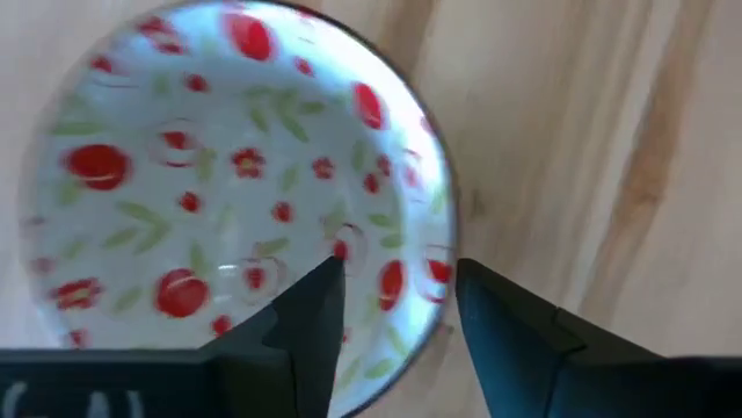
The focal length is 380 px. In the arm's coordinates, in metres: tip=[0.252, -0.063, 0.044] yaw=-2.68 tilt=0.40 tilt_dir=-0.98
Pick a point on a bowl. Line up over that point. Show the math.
Bowl: pixel (238, 155)
Going straight down, the gripper lands at: (405, 263)
Offset right in the picture ≈ -0.059 m
Offset up in the picture ≈ 0.041 m
Picture right, in the arm's axes = (cos(yaw), sin(yaw)) = (cos(-2.68), sin(-2.68)) = (-0.895, -0.445)
Picture up, in the arm's axes = (-sin(yaw), cos(yaw)) = (0.445, -0.895)
Move = offset right * picture right + offset up * picture up = -0.059 * (-0.895, -0.445) + 0.041 * (0.445, -0.895) = (0.071, -0.010) m
Goal = tip + move = (0.252, -0.063) + (0.071, -0.010) = (0.323, -0.073) m
Length of the move = sqrt(0.071^2 + (-0.010)^2) = 0.072 m
Lined up already (within 0.02 m)? 0.072 >= 0.02, so no
